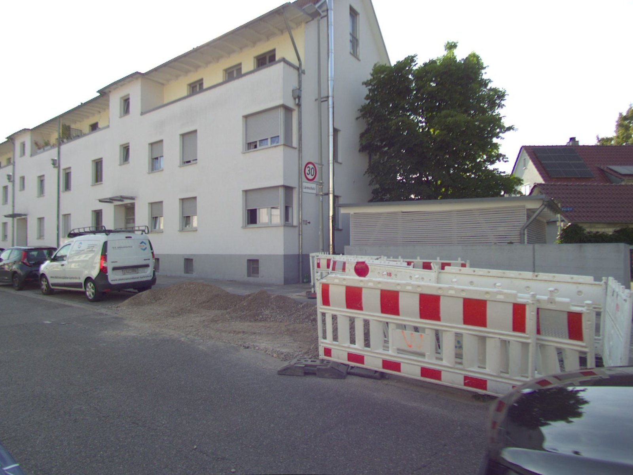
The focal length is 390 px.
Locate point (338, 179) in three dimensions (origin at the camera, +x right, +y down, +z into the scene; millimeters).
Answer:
(916, -2345, 16540)

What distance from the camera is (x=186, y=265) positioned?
54.2 feet

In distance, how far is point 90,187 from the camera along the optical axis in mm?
21195

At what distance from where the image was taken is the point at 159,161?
17876 millimetres

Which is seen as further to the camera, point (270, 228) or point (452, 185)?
point (452, 185)

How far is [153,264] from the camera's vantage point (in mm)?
11028

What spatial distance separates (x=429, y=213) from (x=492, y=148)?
9.17 m

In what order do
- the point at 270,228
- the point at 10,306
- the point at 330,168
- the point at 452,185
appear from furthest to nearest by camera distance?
the point at 452,185 → the point at 330,168 → the point at 270,228 → the point at 10,306

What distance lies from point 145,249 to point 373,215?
661 cm

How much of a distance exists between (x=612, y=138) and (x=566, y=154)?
11.3 metres

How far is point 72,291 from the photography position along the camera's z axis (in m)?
10.6

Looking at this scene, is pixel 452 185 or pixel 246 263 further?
pixel 452 185

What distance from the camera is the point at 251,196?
14445mm

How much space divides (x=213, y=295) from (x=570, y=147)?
104 feet

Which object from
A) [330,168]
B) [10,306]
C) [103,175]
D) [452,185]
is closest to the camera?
[10,306]

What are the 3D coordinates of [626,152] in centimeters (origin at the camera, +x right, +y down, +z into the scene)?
(2310, -617, 3107)

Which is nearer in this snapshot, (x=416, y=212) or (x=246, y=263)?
(x=416, y=212)

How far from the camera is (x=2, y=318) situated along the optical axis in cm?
781

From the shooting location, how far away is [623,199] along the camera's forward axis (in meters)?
21.1

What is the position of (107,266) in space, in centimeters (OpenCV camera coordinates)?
(-537, 72, 980)

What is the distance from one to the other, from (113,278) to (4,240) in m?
27.1

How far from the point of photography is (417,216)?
436 inches

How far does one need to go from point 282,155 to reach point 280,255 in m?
3.34
